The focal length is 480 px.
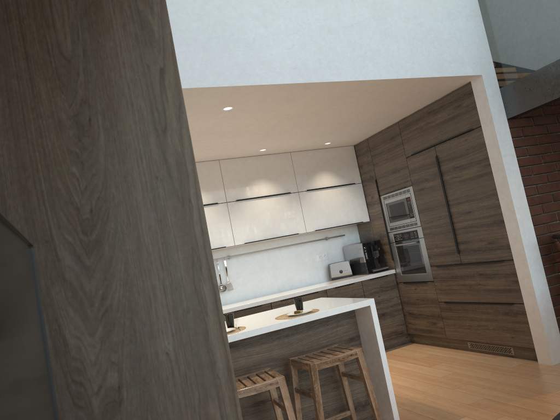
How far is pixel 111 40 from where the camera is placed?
22.3 inches

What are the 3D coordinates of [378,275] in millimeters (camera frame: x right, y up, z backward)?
(1108, -733, -5442)

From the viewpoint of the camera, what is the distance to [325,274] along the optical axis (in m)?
5.86

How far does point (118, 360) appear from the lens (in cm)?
51

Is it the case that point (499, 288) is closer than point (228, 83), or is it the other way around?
point (228, 83)

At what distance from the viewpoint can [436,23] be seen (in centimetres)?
393

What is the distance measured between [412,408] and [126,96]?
3.51 metres

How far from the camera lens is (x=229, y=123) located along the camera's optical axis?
13.1 ft

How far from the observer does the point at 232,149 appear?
4.91 meters

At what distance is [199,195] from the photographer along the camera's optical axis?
58 centimetres

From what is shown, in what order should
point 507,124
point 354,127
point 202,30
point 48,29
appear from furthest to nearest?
point 354,127, point 507,124, point 202,30, point 48,29

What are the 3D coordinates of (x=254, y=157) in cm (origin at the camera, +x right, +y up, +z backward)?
(-29, 58, -541)

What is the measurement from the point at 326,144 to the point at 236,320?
262 cm

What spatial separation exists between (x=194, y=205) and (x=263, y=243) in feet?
16.7

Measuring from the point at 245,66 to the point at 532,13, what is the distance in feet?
7.62

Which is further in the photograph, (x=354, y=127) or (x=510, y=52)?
(x=354, y=127)

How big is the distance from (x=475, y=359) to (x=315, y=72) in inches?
116

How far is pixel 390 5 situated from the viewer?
3778 millimetres

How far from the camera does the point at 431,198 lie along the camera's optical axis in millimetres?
4809

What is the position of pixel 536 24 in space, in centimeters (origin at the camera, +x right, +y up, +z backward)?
(198, 143, -374)

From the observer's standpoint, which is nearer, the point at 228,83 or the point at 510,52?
the point at 228,83

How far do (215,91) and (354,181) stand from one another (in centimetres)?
300

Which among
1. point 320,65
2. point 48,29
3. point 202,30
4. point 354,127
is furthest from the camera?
point 354,127
